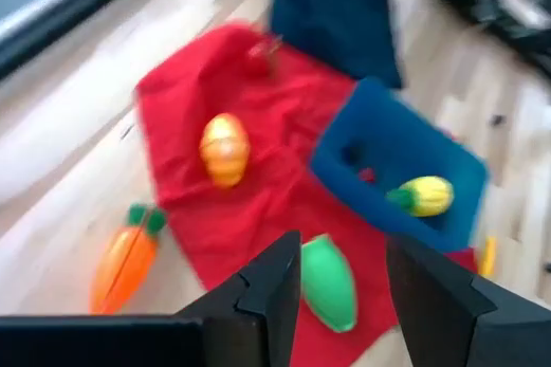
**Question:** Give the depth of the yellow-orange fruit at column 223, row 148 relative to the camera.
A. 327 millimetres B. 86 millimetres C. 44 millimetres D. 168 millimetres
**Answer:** A.

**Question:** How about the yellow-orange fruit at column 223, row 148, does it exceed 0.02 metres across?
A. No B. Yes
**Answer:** B.

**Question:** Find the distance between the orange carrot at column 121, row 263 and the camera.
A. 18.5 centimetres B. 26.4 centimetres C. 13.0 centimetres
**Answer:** B.

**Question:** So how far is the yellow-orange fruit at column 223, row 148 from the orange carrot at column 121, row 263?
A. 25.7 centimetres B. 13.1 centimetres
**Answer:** B.

